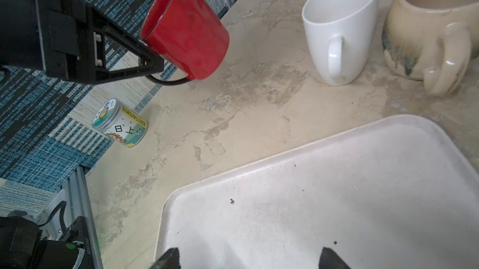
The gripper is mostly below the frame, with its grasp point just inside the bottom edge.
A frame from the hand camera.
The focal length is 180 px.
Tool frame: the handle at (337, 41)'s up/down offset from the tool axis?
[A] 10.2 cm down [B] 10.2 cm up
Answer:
B
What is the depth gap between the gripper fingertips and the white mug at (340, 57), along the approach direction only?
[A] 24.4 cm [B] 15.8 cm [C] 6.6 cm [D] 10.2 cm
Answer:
B
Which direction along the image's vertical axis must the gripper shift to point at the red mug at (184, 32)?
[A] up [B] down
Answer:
A
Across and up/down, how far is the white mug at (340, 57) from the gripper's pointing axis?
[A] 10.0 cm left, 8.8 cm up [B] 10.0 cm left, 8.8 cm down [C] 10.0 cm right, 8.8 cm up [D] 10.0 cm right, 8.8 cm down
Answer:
C
